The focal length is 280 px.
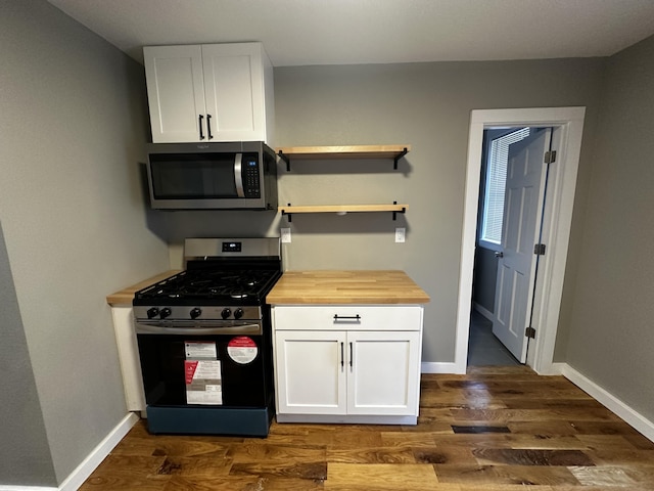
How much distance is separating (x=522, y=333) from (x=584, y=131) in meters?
1.66

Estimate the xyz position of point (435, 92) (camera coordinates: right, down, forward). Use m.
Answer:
(0.79, -1.11, 2.01)

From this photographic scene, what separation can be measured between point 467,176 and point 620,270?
116 cm

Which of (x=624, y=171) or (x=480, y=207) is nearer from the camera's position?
(x=624, y=171)

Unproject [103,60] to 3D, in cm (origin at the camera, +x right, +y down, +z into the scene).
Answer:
(-132, -109, 164)

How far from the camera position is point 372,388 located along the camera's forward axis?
1719mm

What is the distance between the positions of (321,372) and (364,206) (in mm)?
1121

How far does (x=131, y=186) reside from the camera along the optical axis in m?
1.85

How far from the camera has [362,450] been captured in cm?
162

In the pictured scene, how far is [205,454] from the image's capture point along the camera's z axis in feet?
5.26

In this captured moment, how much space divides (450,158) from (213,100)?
1.70 m

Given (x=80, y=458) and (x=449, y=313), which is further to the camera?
(x=449, y=313)

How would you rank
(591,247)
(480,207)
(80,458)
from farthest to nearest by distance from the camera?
(480,207) → (591,247) → (80,458)

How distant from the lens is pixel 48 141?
1314 mm

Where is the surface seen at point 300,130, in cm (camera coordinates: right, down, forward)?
(-20, -86, 208)

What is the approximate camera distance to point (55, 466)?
1.32 meters

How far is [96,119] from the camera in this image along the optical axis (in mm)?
1591

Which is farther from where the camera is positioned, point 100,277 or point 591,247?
point 591,247

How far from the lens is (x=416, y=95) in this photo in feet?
6.63

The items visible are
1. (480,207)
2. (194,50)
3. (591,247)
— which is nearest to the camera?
(194,50)

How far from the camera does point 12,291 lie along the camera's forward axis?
116 cm

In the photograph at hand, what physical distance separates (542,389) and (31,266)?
326 cm

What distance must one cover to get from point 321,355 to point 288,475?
612mm
